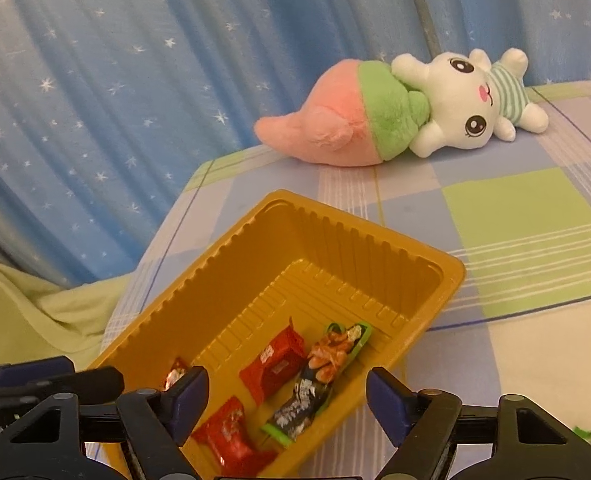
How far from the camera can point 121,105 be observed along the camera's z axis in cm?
68.7

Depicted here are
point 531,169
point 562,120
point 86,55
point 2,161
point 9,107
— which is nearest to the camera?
point 531,169

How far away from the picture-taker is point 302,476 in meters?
0.23

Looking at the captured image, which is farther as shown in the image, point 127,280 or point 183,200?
point 127,280

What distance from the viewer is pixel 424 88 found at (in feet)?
1.30

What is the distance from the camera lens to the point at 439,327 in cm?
27.5

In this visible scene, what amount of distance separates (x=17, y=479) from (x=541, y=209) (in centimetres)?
40.4

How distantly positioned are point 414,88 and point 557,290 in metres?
0.28

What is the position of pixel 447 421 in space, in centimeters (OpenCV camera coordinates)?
(3.6, 4.1, 7.5)

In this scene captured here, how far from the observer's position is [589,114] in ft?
1.27

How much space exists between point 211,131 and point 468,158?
488mm

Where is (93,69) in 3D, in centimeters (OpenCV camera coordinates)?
(-40.1, -35.7, 63.0)

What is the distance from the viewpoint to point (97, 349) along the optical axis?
38.55 inches

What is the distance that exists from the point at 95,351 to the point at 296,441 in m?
1.02

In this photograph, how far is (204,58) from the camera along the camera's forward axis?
61.3 centimetres

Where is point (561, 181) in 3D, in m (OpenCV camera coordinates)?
(0.281, -0.070, 0.327)

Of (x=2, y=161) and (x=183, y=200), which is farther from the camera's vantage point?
(x=2, y=161)

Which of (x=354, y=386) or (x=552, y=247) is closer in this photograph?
(x=354, y=386)

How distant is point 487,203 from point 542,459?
1.115 ft

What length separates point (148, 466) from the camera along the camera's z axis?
5.6 centimetres

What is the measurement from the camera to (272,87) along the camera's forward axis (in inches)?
25.58

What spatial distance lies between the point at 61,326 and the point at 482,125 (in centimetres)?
119.8

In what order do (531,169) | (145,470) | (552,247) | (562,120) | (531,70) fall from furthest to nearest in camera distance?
(531,70), (562,120), (531,169), (552,247), (145,470)
